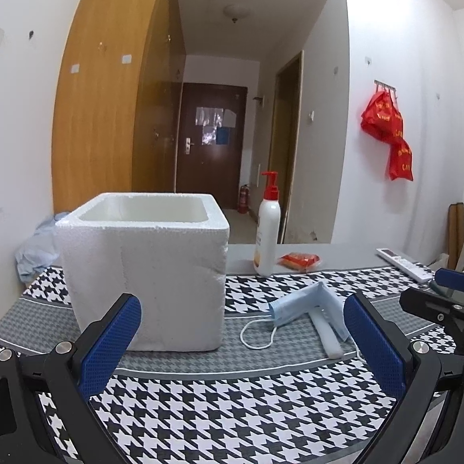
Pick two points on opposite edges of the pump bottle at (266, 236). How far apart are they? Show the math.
Actual size ~ 19.8 cm
Endpoints: (263, 275), (273, 172)
Apparent size = sqrt((273 - 263)**2 + (275 - 172)**2) = 103 px
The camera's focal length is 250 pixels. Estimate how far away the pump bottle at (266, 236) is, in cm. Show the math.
Distance from the camera = focal length * actual size / apparent size = 250 * 19.8 / 103 = 48.1 cm
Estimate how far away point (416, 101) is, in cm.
134.4
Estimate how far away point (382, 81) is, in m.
1.269
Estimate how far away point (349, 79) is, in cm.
125.0
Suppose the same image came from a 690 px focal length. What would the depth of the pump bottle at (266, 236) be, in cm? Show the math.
Distance from the camera = focal length * actual size / apparent size = 690 * 19.8 / 103 = 132.6 cm
